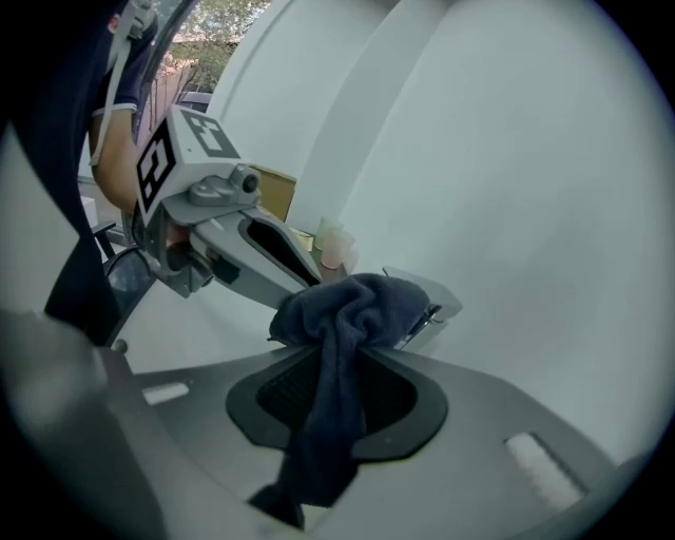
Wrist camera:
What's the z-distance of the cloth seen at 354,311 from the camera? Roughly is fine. 10 cm or so.
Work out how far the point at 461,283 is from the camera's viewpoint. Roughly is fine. I'd estimate 19 cm.
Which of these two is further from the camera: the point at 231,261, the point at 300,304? Probably the point at 300,304.
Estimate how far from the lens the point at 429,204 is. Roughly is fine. The camera is 26 cm from the point at 429,204.
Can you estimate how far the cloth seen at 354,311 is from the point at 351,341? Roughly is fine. Looks like 2 cm.
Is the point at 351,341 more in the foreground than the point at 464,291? Yes
